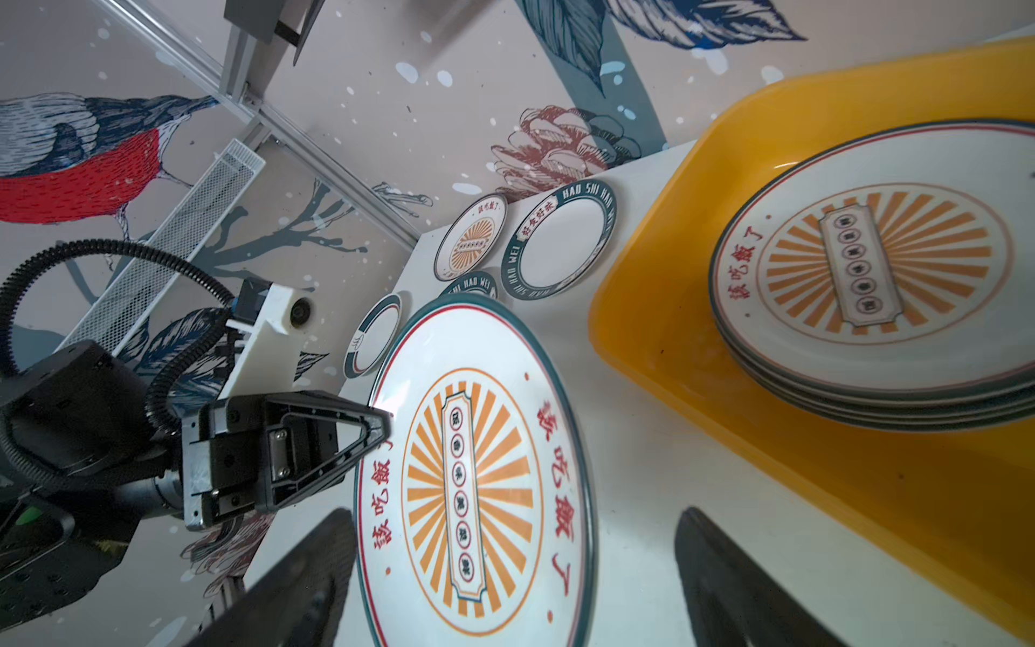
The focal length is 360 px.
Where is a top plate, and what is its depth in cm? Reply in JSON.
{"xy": [472, 234], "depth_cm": 66.6}
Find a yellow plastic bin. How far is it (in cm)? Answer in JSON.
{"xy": [936, 495], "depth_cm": 17.9}
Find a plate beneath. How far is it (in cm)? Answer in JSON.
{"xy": [476, 524], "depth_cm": 16.2}
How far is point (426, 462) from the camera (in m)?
0.203
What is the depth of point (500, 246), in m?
0.585
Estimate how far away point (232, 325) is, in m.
0.246
